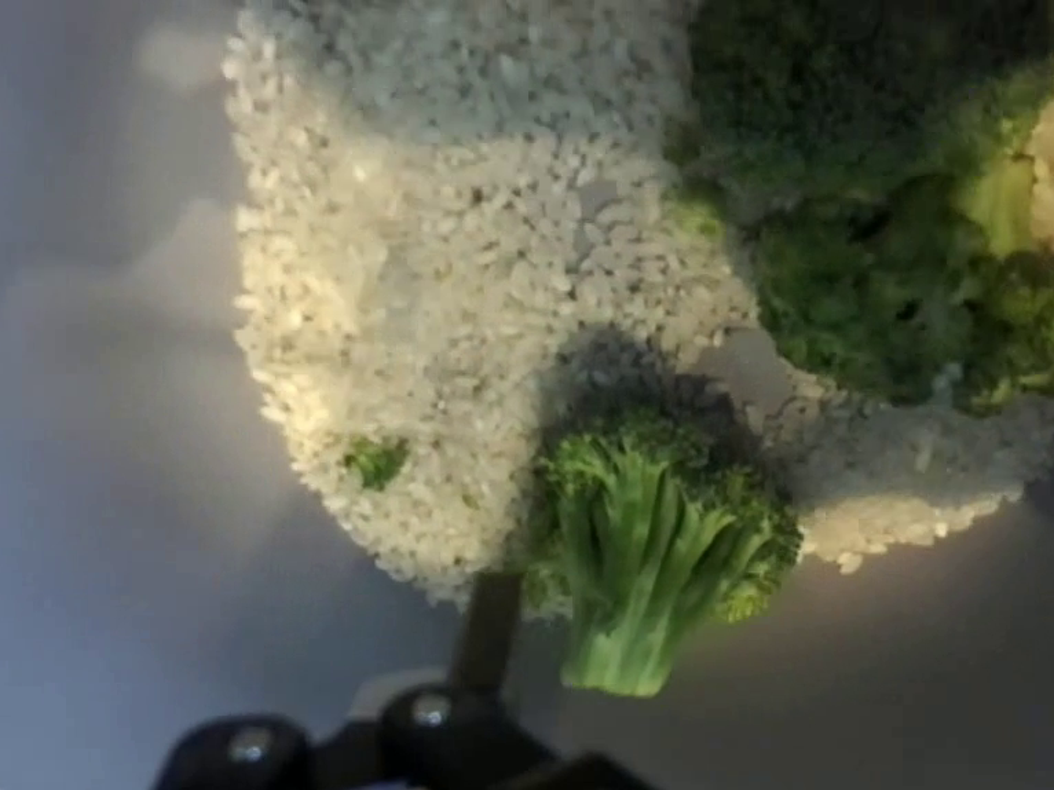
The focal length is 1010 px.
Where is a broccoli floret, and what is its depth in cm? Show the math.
Location: (670, 538)
Edges: (559, 440), (701, 624)
Apparent size = √((701 − 559)² + (624 − 440)²) = 232 px
Real size ≈ 4.9 cm
Depth = focal length × real size ÷ apparent size = 1010 × 4.9 ÷ 232 = 21.3 cm
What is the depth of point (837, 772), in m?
0.21
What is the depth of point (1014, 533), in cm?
21.8
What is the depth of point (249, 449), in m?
0.21
